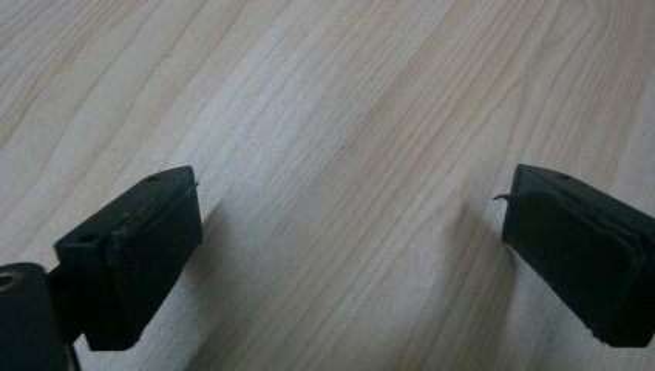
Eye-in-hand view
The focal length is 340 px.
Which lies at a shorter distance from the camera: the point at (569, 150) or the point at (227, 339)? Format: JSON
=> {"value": "point at (227, 339)"}
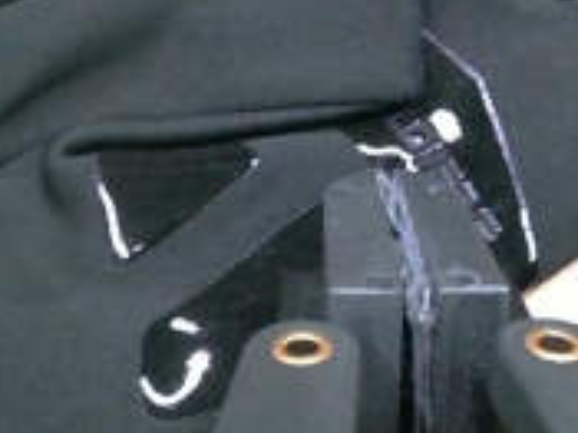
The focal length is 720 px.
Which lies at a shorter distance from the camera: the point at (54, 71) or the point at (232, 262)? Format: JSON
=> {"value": "point at (232, 262)"}
